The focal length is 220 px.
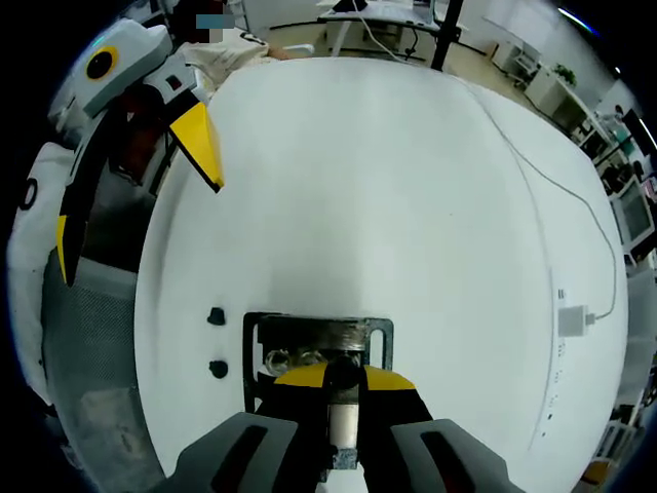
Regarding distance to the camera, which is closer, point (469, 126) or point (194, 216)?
point (194, 216)

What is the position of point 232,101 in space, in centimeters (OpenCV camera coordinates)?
(-18.9, -28.3, 27.2)

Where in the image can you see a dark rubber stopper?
(342, 373)

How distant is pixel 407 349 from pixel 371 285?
0.070 meters

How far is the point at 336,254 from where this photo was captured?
8.08 inches

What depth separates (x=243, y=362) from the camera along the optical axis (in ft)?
0.573

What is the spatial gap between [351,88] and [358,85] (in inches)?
0.71

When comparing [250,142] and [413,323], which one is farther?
[250,142]

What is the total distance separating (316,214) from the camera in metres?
0.215

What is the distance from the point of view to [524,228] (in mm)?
217

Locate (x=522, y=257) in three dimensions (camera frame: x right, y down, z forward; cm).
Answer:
(23.4, -0.6, 20.7)

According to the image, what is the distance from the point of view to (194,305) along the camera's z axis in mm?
190

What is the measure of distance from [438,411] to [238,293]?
0.234 m

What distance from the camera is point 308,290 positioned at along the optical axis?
7.74 inches

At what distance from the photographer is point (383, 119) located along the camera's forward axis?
253 millimetres

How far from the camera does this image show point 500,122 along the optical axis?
0.897ft

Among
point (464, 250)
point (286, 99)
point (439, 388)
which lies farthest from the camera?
point (286, 99)

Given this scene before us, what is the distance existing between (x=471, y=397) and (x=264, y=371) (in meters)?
0.210
